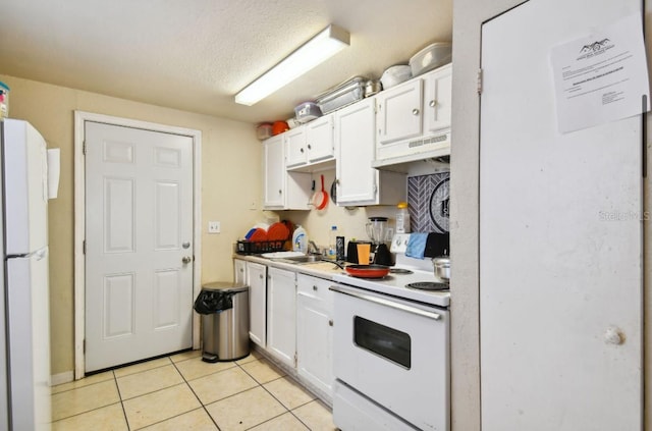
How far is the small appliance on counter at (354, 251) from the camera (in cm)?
254.3
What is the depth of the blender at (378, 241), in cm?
248.4
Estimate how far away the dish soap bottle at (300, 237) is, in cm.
333.4
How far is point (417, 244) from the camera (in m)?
2.090
